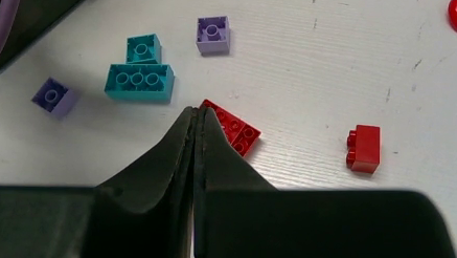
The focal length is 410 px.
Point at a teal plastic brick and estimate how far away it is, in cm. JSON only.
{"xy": [131, 82], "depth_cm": 41.8}
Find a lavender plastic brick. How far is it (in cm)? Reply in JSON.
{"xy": [212, 40], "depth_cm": 42.8}
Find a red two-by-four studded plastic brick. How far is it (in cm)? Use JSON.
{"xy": [241, 134], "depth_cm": 36.8}
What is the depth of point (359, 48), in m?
0.41
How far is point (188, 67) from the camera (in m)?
0.43
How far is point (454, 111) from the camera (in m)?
0.36
